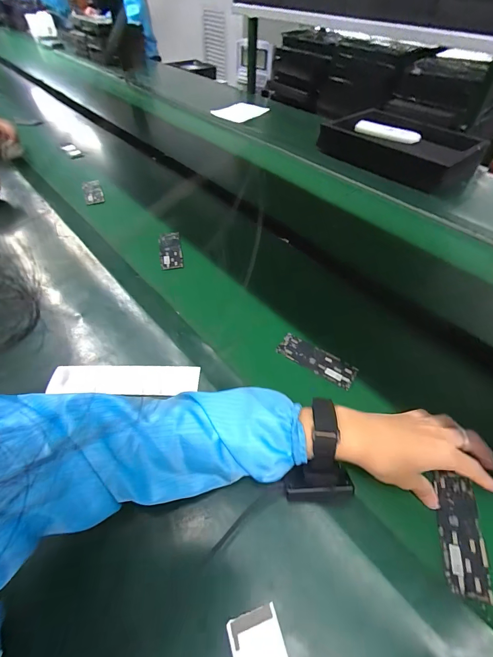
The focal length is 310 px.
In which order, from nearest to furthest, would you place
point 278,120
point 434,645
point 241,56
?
1. point 434,645
2. point 278,120
3. point 241,56

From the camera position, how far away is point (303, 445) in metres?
0.308

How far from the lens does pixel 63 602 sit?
0.965ft

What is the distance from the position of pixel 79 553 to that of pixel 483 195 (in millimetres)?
1190

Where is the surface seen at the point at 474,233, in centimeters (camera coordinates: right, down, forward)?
(51.6, -21.5, 69.9)

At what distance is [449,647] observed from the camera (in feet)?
0.908

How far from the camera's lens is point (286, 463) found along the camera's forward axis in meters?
0.314

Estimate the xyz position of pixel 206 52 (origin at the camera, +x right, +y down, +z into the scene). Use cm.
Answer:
(-23.2, -162.0, 181.0)

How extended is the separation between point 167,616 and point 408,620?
0.226 meters

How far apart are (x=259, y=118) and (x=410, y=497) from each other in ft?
4.317

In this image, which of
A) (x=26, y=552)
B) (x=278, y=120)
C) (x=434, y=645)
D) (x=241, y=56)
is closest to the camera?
(x=26, y=552)

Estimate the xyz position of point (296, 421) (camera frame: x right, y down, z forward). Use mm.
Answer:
(52, 96, 320)

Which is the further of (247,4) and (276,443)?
(247,4)

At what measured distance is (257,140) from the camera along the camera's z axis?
1081mm

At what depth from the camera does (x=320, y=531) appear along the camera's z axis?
1.088ft

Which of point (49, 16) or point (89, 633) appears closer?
point (89, 633)

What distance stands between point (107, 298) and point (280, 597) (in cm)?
49.2

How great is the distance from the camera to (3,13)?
179.3 cm

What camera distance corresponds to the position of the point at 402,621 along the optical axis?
28.9cm

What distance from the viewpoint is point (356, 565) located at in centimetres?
31.5

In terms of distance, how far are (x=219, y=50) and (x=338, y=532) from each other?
2.177 m

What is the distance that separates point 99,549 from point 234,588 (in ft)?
0.476

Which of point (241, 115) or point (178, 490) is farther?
point (241, 115)
